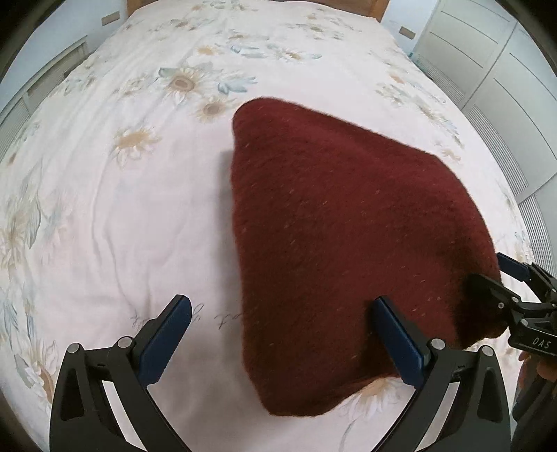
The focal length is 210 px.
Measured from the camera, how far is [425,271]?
13.7cm

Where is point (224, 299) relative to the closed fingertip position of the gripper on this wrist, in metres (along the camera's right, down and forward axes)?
(-0.041, 0.015, 0.025)

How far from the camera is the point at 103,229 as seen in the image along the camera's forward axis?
0.508 feet

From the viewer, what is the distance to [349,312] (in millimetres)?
115

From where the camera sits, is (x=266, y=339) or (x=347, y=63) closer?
(x=266, y=339)

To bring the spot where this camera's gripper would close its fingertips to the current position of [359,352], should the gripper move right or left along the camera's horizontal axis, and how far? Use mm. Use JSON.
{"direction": "right", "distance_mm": 48}

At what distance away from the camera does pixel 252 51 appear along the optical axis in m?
0.353

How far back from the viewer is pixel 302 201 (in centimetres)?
13.4

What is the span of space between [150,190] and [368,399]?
0.286m

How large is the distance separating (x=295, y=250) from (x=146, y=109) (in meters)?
0.295

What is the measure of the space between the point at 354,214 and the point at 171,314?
12.6 cm

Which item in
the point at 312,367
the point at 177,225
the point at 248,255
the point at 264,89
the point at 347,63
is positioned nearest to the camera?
the point at 312,367

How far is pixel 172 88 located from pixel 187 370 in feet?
1.234

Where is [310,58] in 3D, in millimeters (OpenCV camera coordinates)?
(75, -422, 379)

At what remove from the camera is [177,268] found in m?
0.158

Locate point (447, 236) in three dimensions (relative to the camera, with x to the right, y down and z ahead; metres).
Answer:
(0.145, 0.002, 0.143)

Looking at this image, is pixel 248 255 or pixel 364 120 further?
pixel 364 120

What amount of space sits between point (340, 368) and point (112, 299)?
0.180 m

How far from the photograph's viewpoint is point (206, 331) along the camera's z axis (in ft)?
0.470

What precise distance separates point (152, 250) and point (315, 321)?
14.0 cm

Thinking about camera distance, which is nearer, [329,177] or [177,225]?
[329,177]

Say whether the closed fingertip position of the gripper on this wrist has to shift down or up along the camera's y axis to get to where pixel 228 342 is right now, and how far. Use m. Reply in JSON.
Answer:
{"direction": "down", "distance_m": 0.045}

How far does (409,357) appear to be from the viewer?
6.4 centimetres

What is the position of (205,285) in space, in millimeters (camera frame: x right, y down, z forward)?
(-57, 40, 157)

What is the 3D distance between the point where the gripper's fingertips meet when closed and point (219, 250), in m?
0.066

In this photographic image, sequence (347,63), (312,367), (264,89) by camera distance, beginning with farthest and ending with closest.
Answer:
1. (347,63)
2. (264,89)
3. (312,367)

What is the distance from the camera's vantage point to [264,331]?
4.53 inches
